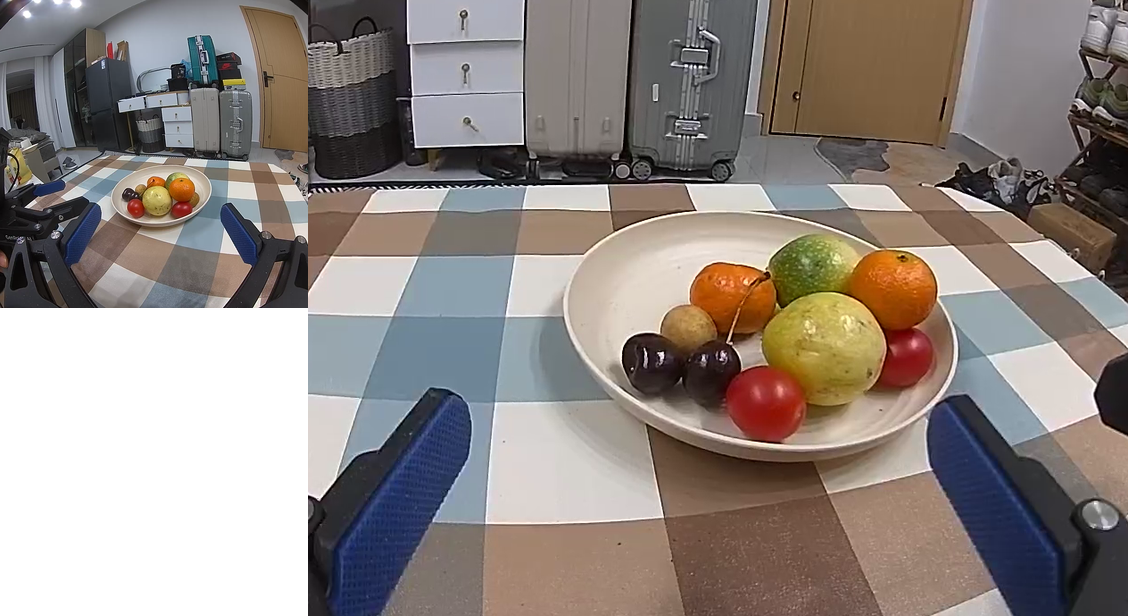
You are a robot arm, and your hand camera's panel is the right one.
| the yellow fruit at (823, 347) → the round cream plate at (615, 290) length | 6.0 inches |
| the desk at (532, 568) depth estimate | 7.4 inches |
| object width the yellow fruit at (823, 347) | 2.4 inches |
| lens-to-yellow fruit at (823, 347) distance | 10.3 inches |
